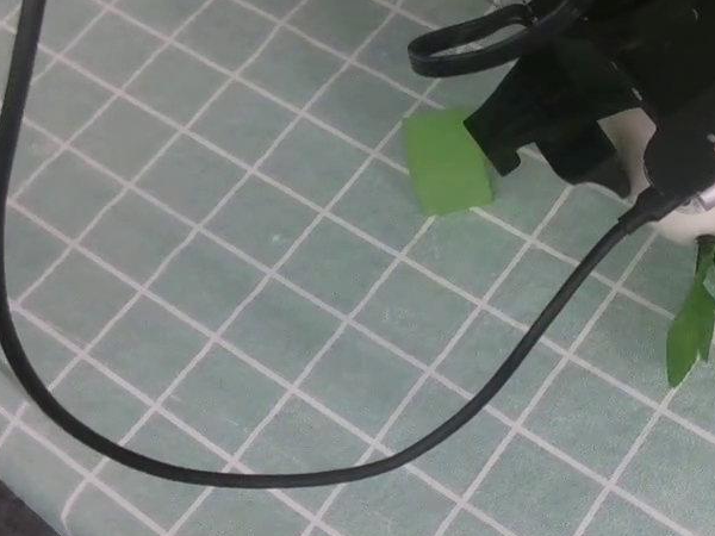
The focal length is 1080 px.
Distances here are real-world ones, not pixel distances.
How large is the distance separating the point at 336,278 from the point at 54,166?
17.4cm

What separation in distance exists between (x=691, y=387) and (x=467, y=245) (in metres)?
0.127

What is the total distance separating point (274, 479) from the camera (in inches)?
18.69

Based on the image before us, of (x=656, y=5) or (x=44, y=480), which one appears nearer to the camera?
(x=656, y=5)

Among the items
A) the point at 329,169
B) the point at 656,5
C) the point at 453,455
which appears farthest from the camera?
the point at 329,169

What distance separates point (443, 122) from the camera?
0.507 m

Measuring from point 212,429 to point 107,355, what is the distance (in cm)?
6.9

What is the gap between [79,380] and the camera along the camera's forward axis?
0.528 meters

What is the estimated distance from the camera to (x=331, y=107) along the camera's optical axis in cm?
57.2

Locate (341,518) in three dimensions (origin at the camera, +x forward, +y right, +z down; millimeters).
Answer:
(462, -7, 106)

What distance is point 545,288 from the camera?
0.490 metres

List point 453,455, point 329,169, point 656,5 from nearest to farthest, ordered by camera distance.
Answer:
point 656,5 → point 453,455 → point 329,169

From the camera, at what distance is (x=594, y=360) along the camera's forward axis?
1.530 ft

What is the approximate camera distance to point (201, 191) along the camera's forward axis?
1.855 ft

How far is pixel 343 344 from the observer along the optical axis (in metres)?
0.502

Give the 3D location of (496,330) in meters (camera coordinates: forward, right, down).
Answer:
(0.486, 0.062, 0.028)

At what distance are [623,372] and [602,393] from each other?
0.014 metres

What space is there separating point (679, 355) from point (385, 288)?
0.464 feet

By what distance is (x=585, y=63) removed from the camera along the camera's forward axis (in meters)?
0.377

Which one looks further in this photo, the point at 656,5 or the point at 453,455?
the point at 453,455

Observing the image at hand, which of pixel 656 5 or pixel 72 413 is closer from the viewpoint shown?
pixel 656 5

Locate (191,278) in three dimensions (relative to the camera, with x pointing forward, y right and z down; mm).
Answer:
(541, -79, 5)

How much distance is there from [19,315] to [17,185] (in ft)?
0.257
